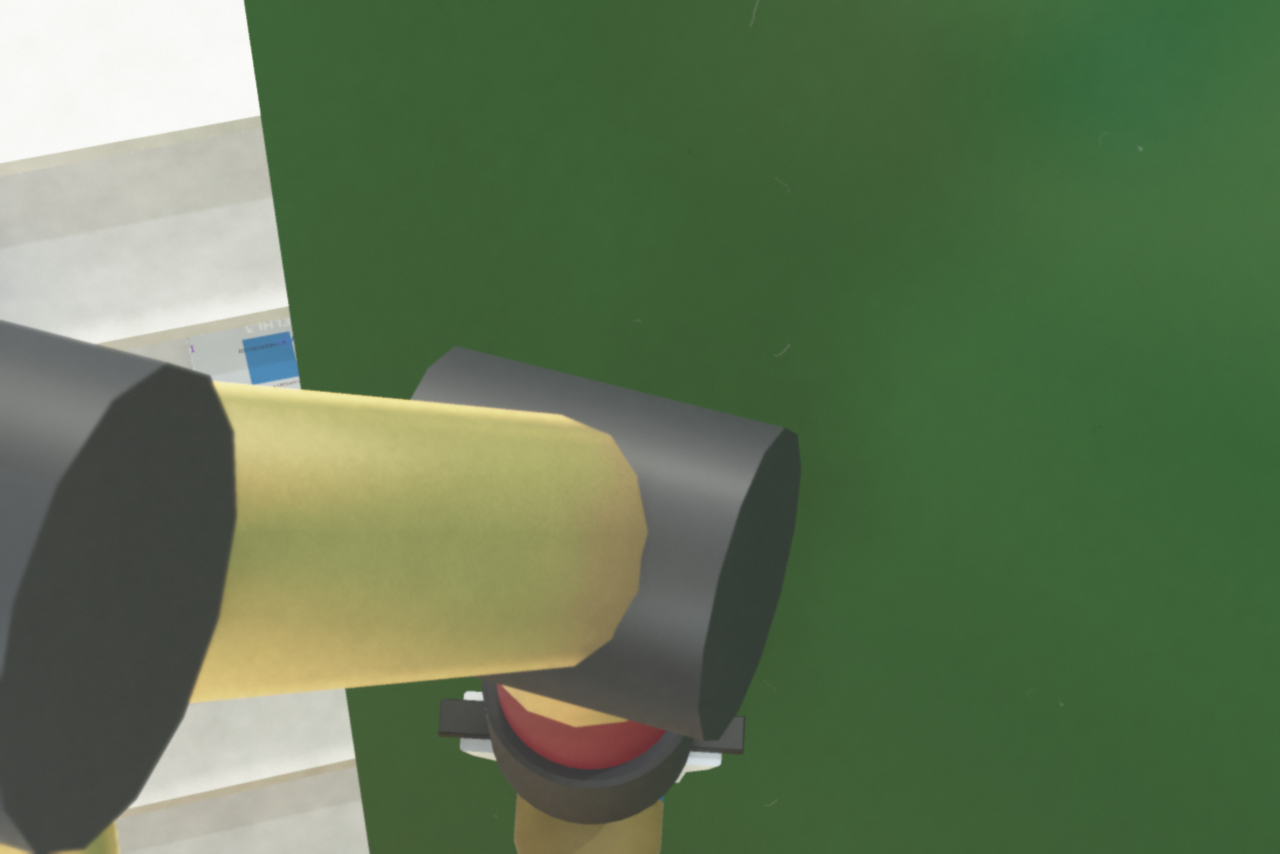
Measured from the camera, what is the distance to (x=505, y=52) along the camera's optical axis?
1062 millimetres

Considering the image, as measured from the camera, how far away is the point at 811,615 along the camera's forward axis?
118.1 centimetres

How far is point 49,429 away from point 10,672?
0.117 ft

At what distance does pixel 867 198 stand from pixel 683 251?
0.098m

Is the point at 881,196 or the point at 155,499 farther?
the point at 881,196

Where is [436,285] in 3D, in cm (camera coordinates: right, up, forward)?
(-8.2, 5.7, 118.0)

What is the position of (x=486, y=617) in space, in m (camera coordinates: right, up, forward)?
(-0.032, -0.039, 0.601)

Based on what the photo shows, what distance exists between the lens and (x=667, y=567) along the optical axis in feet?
2.180

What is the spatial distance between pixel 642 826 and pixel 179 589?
47.0 cm

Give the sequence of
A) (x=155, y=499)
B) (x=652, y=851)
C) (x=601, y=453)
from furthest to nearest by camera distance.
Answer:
(x=652, y=851)
(x=601, y=453)
(x=155, y=499)

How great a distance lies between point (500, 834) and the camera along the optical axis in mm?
1451

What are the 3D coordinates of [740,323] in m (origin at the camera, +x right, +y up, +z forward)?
(0.037, 0.039, 1.086)

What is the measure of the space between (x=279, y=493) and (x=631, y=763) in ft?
1.099

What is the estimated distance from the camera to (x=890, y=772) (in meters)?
1.222

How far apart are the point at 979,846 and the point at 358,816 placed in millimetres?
1012

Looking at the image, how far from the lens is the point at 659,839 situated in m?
0.930

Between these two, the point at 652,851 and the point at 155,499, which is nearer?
the point at 155,499

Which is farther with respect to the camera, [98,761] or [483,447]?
[483,447]

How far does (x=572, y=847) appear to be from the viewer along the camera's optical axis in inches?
35.95

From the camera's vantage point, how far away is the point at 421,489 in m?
0.569

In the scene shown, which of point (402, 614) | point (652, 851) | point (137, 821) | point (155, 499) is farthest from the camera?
point (137, 821)

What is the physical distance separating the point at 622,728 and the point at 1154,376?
0.916 feet

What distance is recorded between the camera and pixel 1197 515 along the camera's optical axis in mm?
1013
